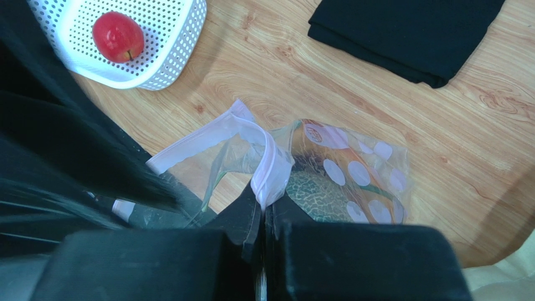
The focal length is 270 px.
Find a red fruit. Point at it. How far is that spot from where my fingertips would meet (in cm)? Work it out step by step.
Where the fingertips would meet: pixel (262, 180), depth ≈ 14.9 cm
Red fruit: pixel (118, 32), depth ≈ 44.3 cm
Ahead = object depth - fingertip depth = 44.3 - 14.9 = 29.4 cm
Right of the fingertips ≈ -24.1 cm
Down from the fingertips ≈ -21.1 cm
Distance = √(ahead² + right² + down²) = √(29.4² + (-24.1)² + (-21.1)²) = 43.5 cm
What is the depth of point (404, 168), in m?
0.366
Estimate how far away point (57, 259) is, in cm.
3.2
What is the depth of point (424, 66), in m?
0.358
